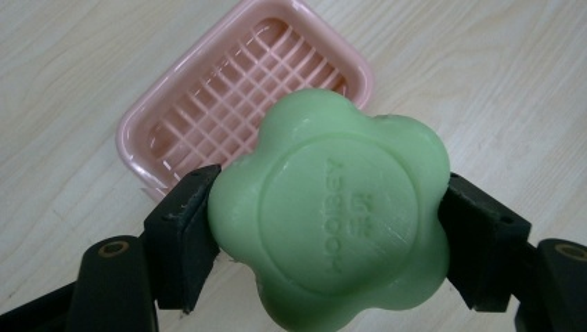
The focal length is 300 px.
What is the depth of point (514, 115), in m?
0.20
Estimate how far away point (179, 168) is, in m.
0.16
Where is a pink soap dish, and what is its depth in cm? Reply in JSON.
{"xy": [270, 53], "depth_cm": 17.0}
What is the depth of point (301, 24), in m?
0.16
